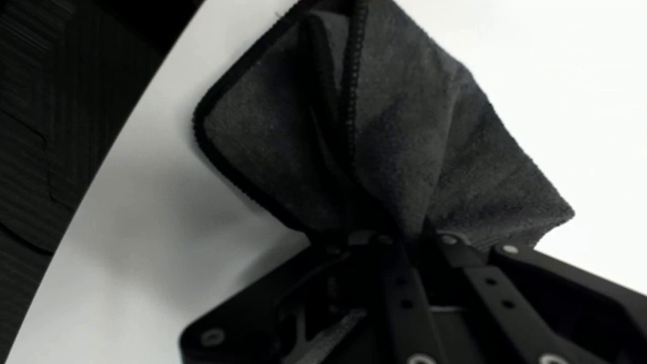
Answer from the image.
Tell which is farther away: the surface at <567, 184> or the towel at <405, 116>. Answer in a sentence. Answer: When the surface at <567, 184> and the towel at <405, 116> are compared by camera distance, the farther is the surface at <567, 184>.
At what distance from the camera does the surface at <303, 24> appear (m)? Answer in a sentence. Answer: The distance from the camera to the surface at <303, 24> is 0.156 m.
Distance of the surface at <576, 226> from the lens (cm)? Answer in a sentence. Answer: The surface at <576, 226> appears at a camera distance of 19.8 cm.
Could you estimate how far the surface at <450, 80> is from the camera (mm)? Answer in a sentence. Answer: From the viewpoint of this photo, the surface at <450, 80> is 154 mm away.
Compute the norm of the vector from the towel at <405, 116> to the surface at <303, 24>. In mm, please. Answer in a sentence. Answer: In the real scene, the towel at <405, 116> and the surface at <303, 24> are separated by 59 mm, point to point.
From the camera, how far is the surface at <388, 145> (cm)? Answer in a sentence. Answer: The depth of the surface at <388, 145> is 14.0 cm.
